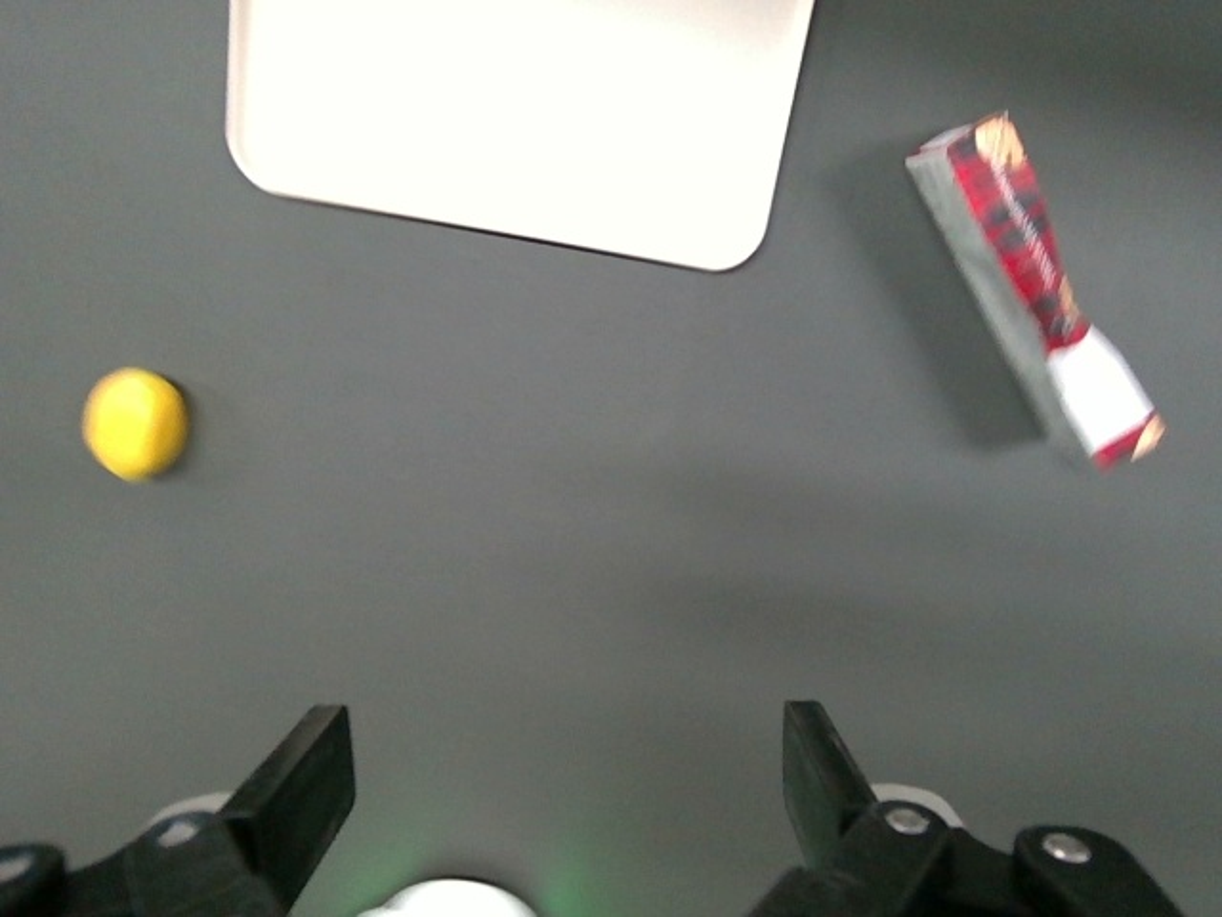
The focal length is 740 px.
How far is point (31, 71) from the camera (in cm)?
51.6
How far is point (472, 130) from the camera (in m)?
0.524
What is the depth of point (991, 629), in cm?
58.9
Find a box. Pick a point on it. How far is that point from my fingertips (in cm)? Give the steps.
Where the fingertips would meet: pixel (561, 705), depth ≈ 16.3 cm
Box: pixel (1033, 289), depth ≈ 46.9 cm
Ahead = object depth − fingertip depth = 46.9 − 16.3 = 30.6 cm
Right of the fingertips ≈ 27.8 cm
Down from the fingertips ≈ -16.6 cm
Distance = √(ahead² + right² + down²) = √(30.6² + 27.8² + (-16.6)²) = 44.6 cm
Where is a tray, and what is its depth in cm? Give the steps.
Location: (518, 115)
Edge pixels: (226, 135), (783, 135)
Apparent size = 783 − 226 = 557 px
Real size ≈ 39.1 cm
Distance = focal length × real size ÷ apparent size = 740 × 39.1 ÷ 557 = 51.9 cm
